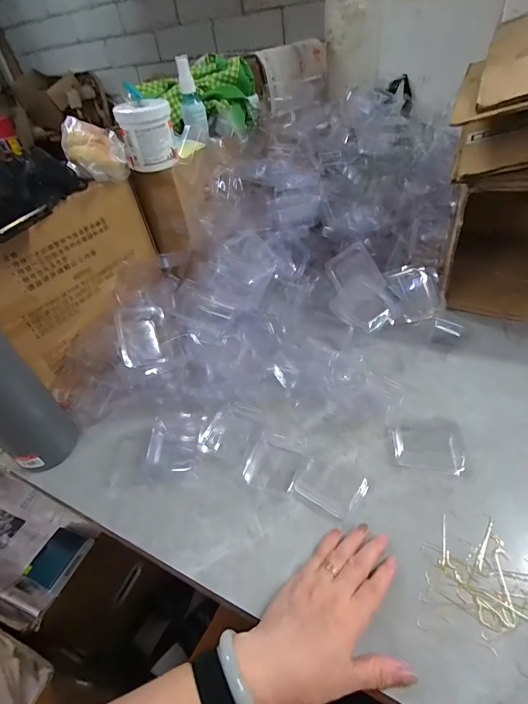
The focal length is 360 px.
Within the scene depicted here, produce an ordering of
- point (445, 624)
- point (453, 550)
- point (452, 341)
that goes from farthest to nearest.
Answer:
point (452, 341)
point (453, 550)
point (445, 624)

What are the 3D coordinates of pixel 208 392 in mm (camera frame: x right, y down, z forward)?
(-82, 60, 526)

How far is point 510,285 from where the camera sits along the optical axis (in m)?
0.682

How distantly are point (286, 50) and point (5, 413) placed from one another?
2.684ft

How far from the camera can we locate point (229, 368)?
53.8 centimetres

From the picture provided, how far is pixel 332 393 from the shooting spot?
52.2 cm

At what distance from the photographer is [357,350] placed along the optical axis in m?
0.580

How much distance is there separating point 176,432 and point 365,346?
0.322 metres

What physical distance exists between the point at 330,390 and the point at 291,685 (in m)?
0.329

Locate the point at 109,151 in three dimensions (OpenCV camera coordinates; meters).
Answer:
(-0.217, -0.283, 0.506)

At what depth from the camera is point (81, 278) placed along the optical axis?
1.813ft

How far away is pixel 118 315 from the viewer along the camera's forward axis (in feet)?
1.758

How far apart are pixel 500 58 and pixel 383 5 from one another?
0.463 metres

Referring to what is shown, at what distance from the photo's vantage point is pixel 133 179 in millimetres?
566

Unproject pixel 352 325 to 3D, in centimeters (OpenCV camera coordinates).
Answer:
(15.2, -4.6, 61.4)

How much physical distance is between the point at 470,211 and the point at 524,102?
39.3 cm

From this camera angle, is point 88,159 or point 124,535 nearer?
point 124,535

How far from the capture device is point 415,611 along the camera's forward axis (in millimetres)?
329

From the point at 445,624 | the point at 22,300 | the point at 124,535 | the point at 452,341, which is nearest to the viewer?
the point at 445,624

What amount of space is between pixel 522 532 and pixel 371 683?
21.2 centimetres

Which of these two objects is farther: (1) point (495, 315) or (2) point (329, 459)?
(1) point (495, 315)

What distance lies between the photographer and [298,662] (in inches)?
11.06
